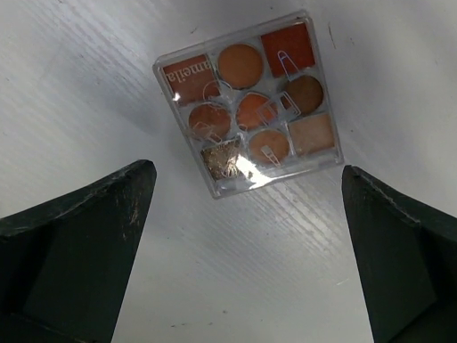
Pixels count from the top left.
| fingers to the palette forward along the gripper's pointing direction (inches) | 1.0 |
